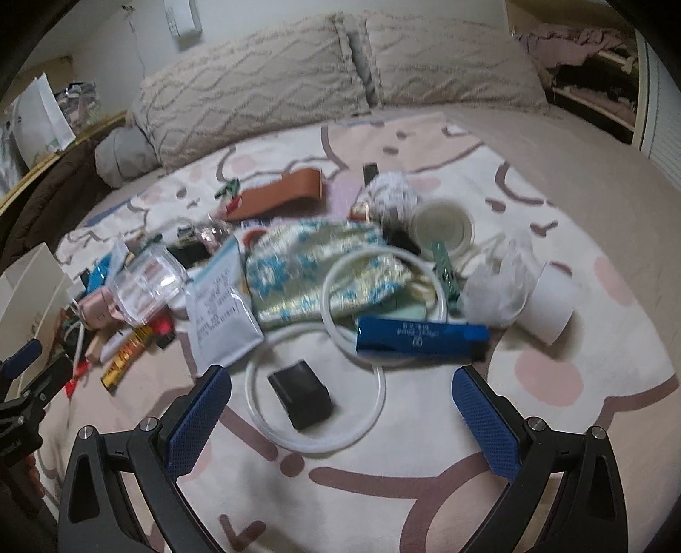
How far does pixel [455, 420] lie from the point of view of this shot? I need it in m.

About 0.117 m.

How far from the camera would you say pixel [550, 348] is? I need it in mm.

About 123 mm.

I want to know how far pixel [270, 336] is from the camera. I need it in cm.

About 16.3 cm.

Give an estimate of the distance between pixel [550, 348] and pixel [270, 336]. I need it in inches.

About 7.1 in.

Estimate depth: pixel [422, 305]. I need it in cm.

About 16.2 cm.

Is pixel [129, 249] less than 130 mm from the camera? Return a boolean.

False

